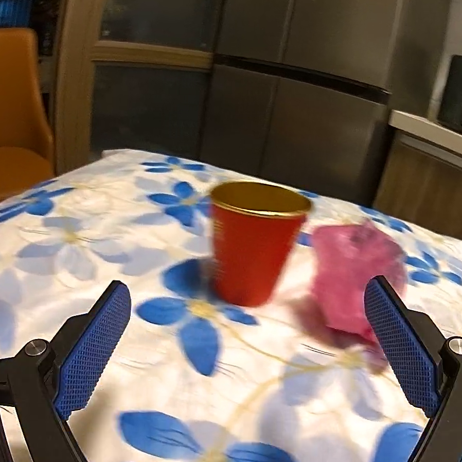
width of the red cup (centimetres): 5.7
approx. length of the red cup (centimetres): 9.6
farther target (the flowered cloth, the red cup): red cup
